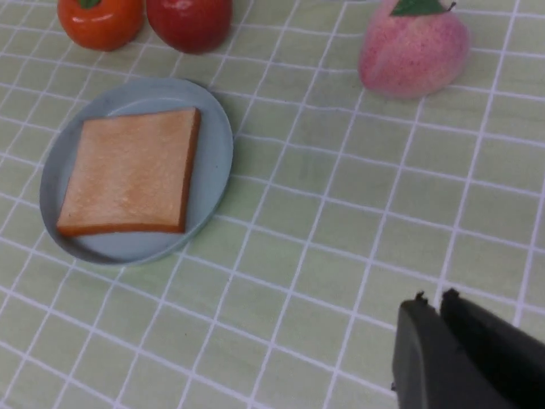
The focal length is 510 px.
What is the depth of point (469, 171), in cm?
37.8
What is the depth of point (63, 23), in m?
0.53
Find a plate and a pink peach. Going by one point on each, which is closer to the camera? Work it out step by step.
Plate: at (146, 95), depth ≈ 50.3 cm
Pink peach: at (416, 46), depth ≈ 36.3 cm
Compare the depths: 36.3 < 50.3
Closer to the camera: pink peach
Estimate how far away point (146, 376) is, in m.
0.39
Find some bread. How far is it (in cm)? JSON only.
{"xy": [126, 196], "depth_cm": 44.7}
